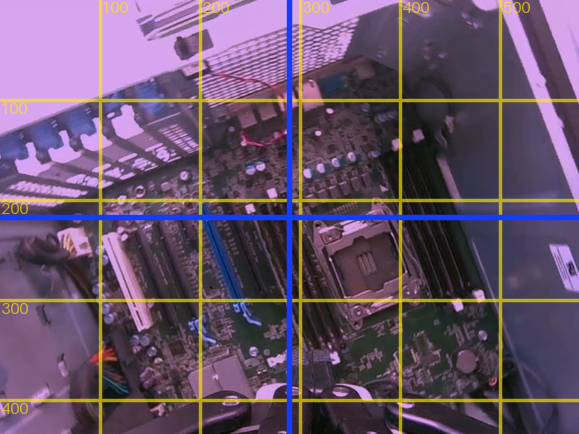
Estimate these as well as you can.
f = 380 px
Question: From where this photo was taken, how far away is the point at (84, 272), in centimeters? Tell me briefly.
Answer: 32.2cm.

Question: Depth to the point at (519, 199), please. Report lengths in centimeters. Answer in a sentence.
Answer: It's 24.8cm away.

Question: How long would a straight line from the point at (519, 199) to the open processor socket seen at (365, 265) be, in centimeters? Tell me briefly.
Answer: Somewhere around 13.3cm.

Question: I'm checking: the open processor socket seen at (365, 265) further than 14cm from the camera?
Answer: yes

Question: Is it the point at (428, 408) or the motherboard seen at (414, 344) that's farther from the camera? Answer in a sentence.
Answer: The motherboard seen at (414, 344) is further.

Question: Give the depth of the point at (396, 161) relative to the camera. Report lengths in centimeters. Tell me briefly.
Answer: Roughly 33.4cm from the viewpoint.

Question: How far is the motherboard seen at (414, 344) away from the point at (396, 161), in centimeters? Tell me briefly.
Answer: 16.5cm

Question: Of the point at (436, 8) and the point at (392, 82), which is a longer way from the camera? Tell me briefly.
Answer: The point at (392, 82), I'd say.

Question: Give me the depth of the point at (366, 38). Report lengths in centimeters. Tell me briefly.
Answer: Estimated at 26.4cm.

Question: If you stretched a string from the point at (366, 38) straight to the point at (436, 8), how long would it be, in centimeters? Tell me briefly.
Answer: ~6.6cm

